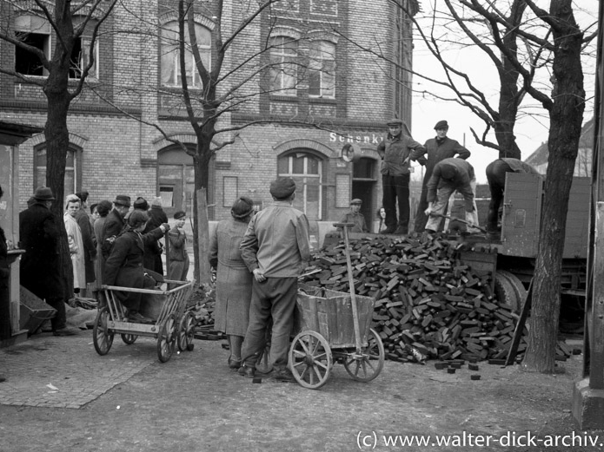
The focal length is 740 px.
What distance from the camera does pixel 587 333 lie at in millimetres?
6601

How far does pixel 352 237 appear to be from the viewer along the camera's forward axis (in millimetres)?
13360

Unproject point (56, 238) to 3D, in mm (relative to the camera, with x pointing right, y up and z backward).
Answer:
(-3306, -164, -9971)

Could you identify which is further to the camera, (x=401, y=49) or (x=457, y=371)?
(x=401, y=49)

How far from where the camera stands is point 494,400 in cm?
743

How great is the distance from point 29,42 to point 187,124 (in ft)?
18.1

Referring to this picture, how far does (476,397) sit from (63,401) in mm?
4021

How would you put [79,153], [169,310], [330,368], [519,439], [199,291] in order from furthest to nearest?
[79,153] → [199,291] → [169,310] → [330,368] → [519,439]

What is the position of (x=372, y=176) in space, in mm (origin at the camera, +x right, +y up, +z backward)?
(2593, 1825, -27336)

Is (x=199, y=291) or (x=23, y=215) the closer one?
(x=23, y=215)

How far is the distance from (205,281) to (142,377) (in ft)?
20.9

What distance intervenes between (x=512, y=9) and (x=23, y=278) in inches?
314

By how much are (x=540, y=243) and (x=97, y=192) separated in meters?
17.9

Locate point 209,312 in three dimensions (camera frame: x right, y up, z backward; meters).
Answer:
(-1.43, -1.35, -11.49)

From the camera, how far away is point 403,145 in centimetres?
1393

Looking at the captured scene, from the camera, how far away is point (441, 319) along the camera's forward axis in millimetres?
10205

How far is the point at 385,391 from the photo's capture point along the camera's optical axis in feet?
25.0

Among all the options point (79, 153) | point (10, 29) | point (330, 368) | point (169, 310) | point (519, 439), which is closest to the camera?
point (519, 439)

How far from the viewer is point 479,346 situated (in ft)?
32.2

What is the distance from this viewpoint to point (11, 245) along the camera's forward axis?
9397 millimetres

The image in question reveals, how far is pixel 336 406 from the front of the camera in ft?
22.5

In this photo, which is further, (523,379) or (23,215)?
(23,215)

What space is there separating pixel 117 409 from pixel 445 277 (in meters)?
5.75
